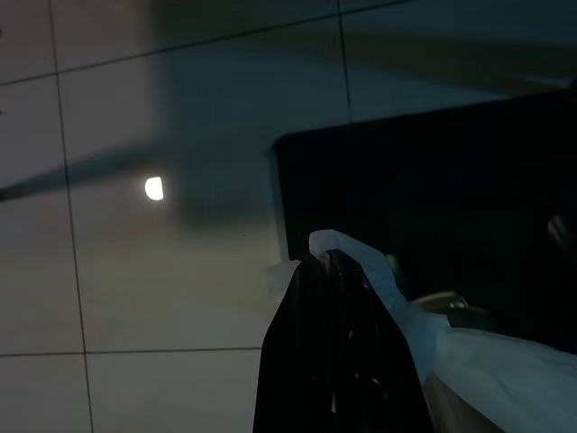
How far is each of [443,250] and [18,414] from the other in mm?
944

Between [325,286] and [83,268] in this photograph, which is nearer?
[325,286]

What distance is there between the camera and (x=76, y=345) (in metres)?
0.749

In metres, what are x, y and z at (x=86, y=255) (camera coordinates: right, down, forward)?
(-0.427, 0.080, 0.734)

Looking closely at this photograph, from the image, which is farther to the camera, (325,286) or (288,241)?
(288,241)

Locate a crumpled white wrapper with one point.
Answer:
(382, 284)

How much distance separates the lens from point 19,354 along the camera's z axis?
2.550 feet

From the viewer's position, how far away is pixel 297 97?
0.644 m

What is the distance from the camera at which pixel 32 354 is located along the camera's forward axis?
30.38 inches

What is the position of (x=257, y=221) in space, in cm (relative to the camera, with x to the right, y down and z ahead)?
(-6.7, 0.9, 65.4)

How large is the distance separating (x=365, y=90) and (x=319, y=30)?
139mm

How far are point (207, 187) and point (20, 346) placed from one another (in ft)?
1.833

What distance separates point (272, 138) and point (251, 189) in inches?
3.91

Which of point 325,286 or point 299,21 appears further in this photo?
point 299,21

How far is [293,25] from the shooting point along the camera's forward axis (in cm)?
64.8

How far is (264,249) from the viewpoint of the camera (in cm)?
65.1

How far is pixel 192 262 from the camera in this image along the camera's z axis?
68.2cm

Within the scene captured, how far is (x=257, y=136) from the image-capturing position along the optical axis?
656 millimetres
